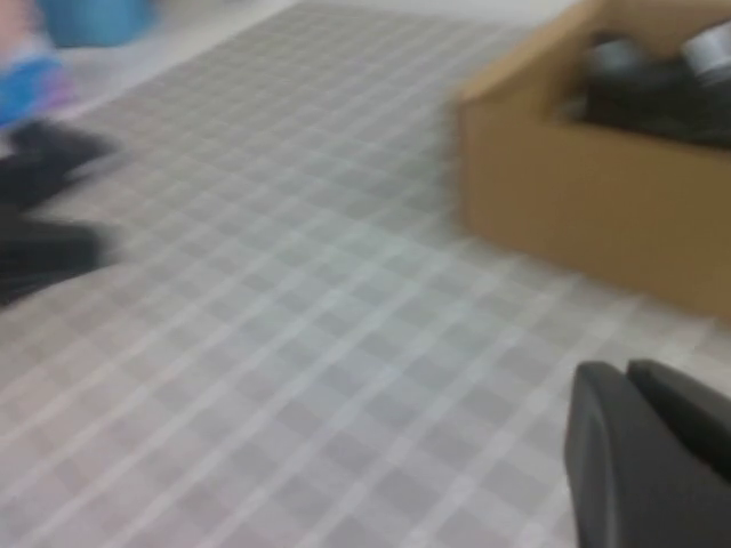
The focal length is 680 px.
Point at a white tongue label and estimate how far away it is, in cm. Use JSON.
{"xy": [706, 51], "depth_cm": 50.6}
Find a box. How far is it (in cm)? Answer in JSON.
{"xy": [625, 208], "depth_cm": 44.9}
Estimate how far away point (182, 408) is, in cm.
48.2
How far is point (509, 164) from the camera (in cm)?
49.6
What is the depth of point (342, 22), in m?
1.033
